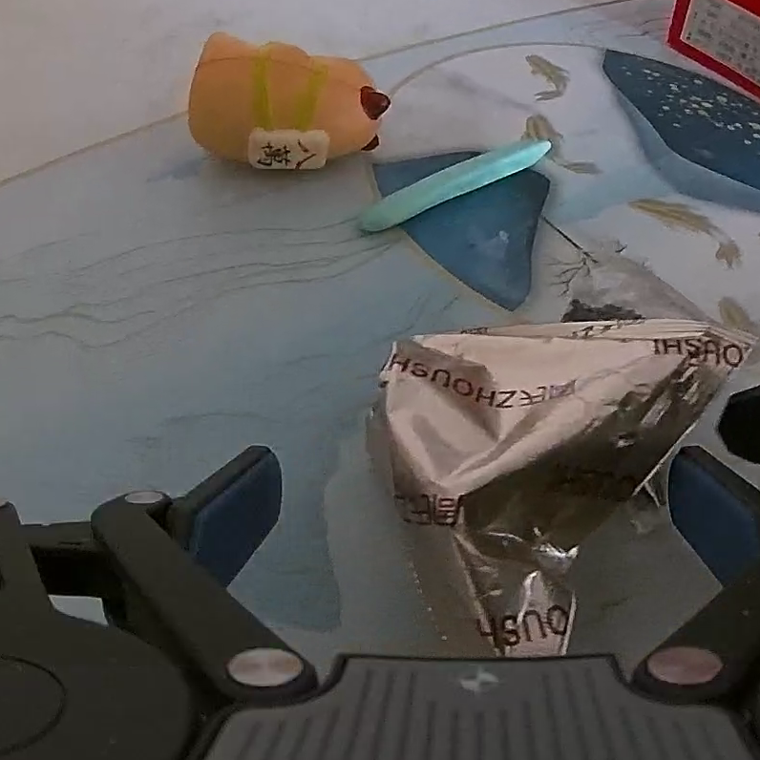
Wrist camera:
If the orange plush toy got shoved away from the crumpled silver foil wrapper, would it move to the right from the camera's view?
no
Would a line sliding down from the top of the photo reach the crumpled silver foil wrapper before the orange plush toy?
no
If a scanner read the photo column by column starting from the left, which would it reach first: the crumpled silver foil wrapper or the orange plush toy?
the orange plush toy
